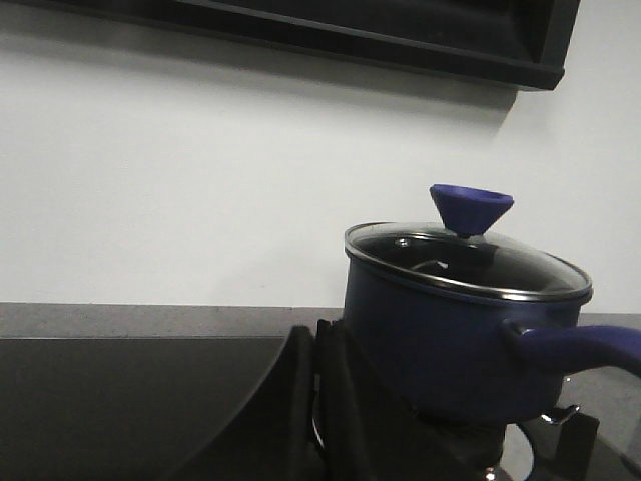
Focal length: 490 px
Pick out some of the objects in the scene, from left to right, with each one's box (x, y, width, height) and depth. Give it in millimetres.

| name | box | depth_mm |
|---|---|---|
| black range hood | [18, 0, 561, 90] | 569 |
| blue cooking pot | [344, 185, 297, 239] | 286 |

